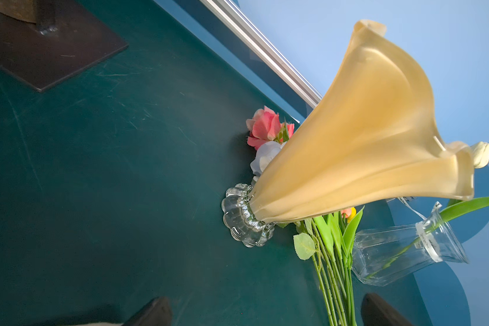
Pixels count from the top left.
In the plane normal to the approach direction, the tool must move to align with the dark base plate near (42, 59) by 21 centimeters left and 10 centimeters up.
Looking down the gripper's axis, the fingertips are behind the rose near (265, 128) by 26 centimeters.
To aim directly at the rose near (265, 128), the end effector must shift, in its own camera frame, up.
